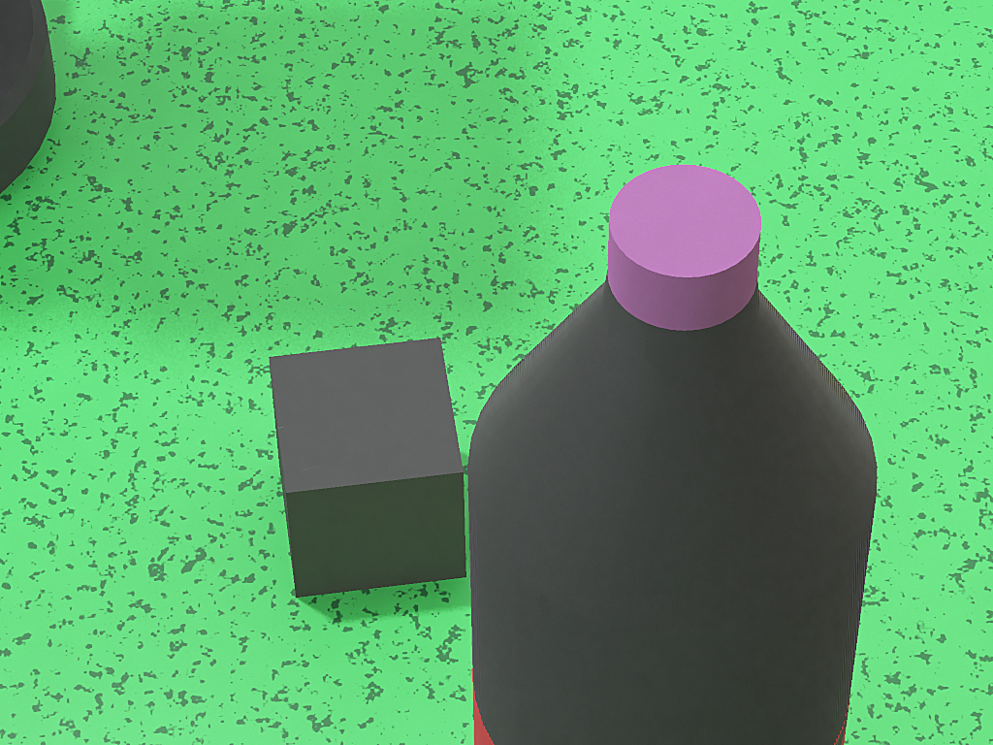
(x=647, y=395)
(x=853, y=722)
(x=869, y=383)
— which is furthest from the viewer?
(x=869, y=383)

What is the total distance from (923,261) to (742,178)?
0.067 meters

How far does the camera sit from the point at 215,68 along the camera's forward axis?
111.1cm

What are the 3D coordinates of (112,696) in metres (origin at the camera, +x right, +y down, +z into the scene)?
(-0.111, 0.094, 0.949)

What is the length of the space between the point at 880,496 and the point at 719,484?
33.5 centimetres

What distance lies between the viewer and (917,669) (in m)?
0.953

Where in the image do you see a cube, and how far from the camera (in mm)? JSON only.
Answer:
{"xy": [369, 467], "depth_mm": 937}

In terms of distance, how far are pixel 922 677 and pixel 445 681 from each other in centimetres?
13.8

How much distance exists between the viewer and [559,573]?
0.681m

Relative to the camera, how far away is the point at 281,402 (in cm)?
95.3

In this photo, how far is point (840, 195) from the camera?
1.072m

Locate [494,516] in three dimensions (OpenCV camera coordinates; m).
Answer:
(-0.001, 0.030, 0.693)

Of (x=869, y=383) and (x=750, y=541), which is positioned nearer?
(x=750, y=541)

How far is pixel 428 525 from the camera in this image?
3.126ft

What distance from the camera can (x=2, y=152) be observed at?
3.478 feet

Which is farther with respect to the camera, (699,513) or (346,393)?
(346,393)

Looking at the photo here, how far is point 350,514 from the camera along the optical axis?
94.4 centimetres

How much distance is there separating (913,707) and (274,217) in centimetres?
27.1
